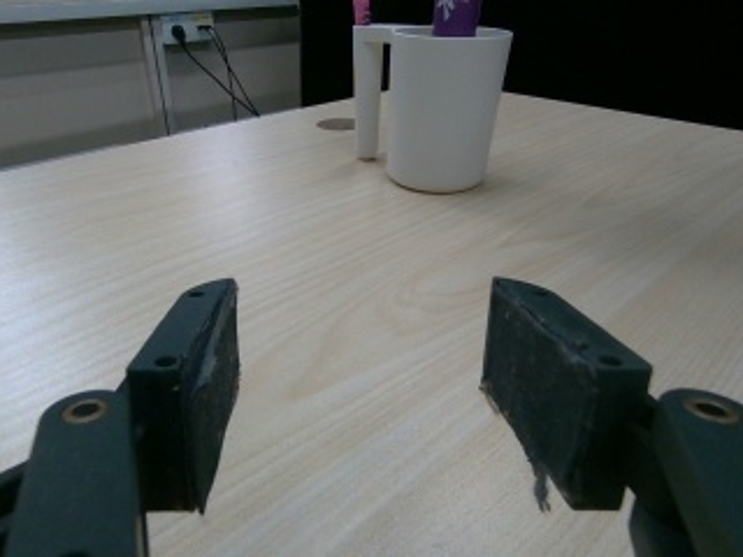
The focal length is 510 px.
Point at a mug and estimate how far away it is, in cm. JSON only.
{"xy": [446, 105], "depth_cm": 30.8}
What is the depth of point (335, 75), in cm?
136.1
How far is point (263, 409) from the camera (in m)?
0.18
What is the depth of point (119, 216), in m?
0.32
